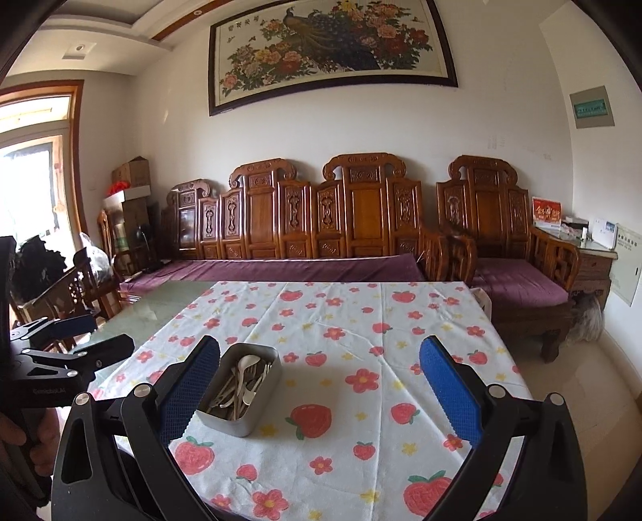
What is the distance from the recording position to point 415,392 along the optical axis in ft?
1.37

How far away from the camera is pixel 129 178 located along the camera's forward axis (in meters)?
1.62

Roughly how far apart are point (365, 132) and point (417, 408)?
152.5cm

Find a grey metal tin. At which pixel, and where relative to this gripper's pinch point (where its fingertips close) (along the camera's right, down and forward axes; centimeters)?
(232, 425), offset (-14.4, 21.8, 20.3)

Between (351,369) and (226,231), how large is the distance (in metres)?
1.53

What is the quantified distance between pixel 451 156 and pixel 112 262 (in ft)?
8.23

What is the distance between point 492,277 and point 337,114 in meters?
1.34

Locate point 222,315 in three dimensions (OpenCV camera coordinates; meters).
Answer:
(-0.322, 0.149, 0.766)

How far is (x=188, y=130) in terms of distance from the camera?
161.7 cm

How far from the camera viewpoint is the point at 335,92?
132.4cm

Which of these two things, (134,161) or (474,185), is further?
(134,161)

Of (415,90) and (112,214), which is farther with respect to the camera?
(112,214)

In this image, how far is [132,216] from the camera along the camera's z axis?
1.64 meters

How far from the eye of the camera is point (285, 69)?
1295 mm

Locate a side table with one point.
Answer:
[590, 257]

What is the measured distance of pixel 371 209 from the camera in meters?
1.47

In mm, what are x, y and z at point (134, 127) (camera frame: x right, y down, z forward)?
(-1932, -1497, 1698)

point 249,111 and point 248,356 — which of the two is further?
point 249,111

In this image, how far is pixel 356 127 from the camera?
138.5 cm
